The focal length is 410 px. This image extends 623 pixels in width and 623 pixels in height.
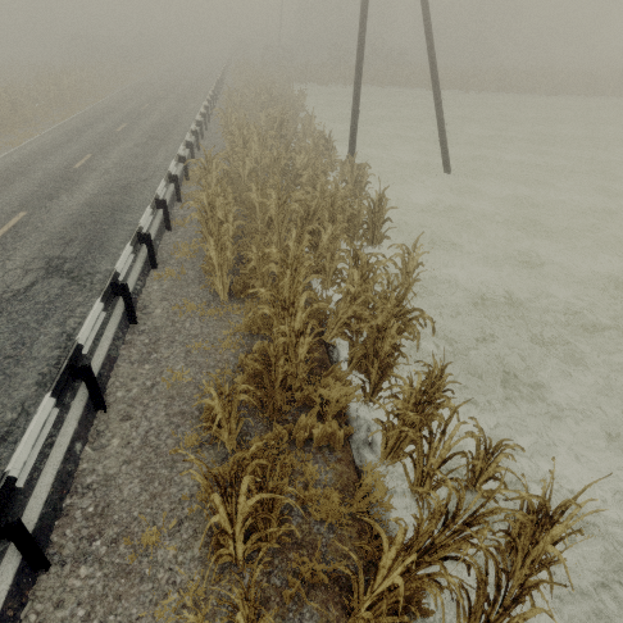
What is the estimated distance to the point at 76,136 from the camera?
17984 mm

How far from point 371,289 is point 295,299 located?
7.45 feet

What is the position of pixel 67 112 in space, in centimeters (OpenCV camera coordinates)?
(-1494, -1222, 2386)

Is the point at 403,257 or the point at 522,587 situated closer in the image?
the point at 522,587

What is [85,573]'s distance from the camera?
171 inches

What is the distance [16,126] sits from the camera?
20.3m

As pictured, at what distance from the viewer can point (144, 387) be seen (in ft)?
20.8

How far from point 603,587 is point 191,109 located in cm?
2661

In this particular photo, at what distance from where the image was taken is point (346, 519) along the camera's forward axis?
4.93 meters

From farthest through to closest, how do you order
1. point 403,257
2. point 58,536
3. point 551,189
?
point 551,189 → point 403,257 → point 58,536

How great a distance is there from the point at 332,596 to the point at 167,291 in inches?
242

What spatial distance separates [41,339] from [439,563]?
670 cm

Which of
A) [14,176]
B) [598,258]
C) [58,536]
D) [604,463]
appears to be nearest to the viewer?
[58,536]

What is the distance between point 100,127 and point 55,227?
40.1 feet

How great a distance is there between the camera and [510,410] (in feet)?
22.4

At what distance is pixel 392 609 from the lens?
154 inches

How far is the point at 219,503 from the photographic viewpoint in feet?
12.0

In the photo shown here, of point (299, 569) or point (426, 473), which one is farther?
point (426, 473)

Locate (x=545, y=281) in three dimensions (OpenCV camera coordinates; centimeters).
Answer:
(574, -78, 1015)

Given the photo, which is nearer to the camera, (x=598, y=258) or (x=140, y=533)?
(x=140, y=533)

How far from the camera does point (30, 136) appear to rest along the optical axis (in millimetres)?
18606

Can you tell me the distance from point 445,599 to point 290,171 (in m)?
12.2
